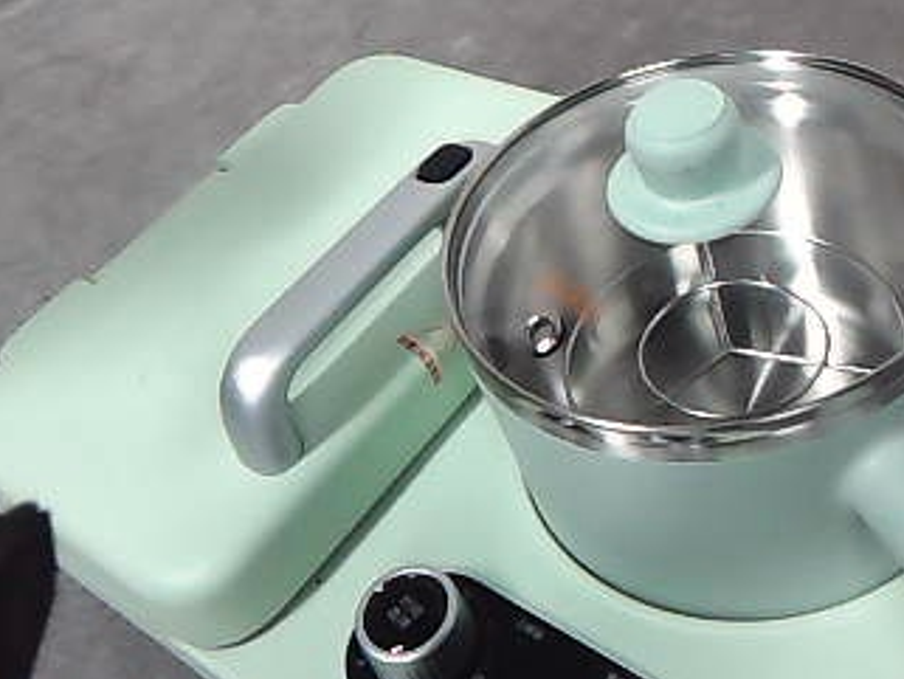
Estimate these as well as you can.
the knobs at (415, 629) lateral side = left
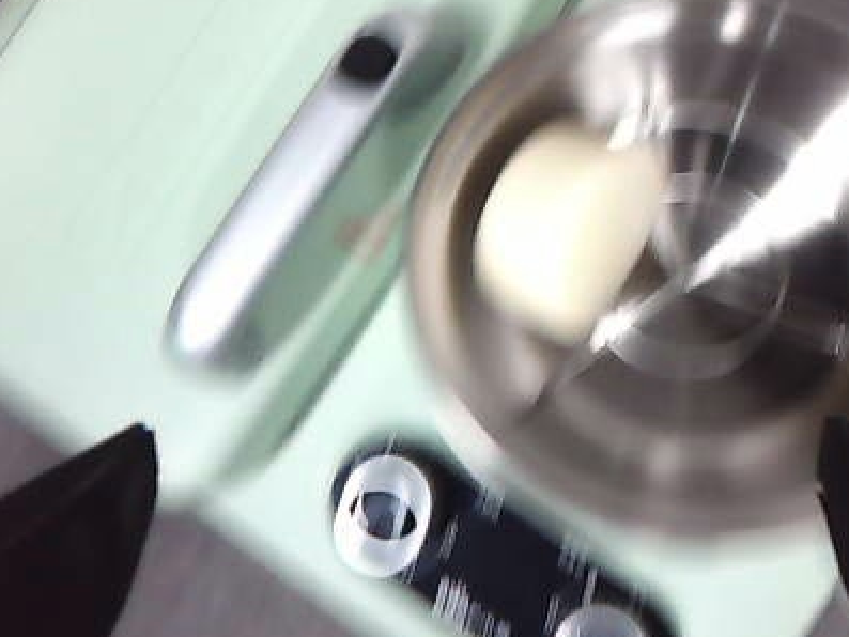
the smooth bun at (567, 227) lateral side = right
